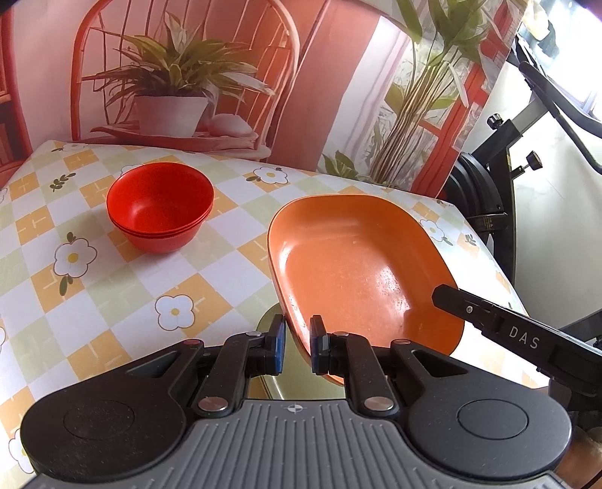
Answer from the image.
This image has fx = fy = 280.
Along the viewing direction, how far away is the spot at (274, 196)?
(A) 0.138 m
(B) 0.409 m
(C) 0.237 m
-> B
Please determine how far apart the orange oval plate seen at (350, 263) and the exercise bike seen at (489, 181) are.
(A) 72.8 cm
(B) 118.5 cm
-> A
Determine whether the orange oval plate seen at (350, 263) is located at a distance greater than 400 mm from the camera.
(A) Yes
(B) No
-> B
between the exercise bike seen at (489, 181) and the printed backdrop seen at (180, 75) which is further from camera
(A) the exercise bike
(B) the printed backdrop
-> A
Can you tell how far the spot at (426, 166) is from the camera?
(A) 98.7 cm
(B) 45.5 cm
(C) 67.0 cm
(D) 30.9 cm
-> C
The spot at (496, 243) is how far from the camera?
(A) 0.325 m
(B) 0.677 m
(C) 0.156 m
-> B
